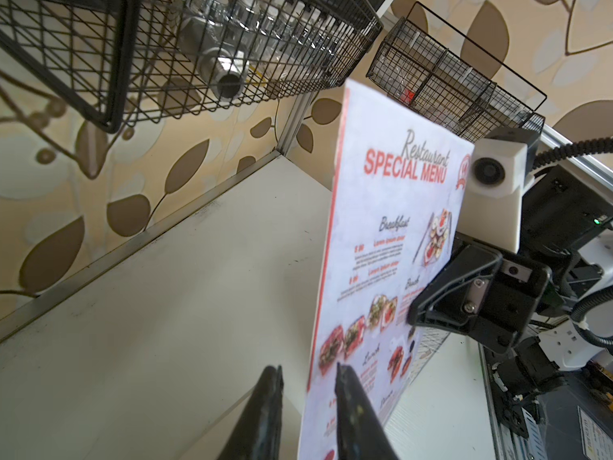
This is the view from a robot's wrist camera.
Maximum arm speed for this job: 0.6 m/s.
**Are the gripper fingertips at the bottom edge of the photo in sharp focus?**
No, they're blurry.

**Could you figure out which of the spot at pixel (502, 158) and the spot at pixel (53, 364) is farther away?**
the spot at pixel (53, 364)

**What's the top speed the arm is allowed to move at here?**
The arm may move at up to 0.6 m/s.

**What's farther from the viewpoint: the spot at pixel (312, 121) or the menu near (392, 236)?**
the spot at pixel (312, 121)

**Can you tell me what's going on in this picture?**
A black robotic gripper holds up a printed restaurant menu over a white surface, with black wire baskets mounted on a leaf-patterned wall behind it.

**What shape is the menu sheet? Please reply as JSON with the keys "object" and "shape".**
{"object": "menu sheet", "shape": "rectangular"}

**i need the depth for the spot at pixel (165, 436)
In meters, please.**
about 0.307 m

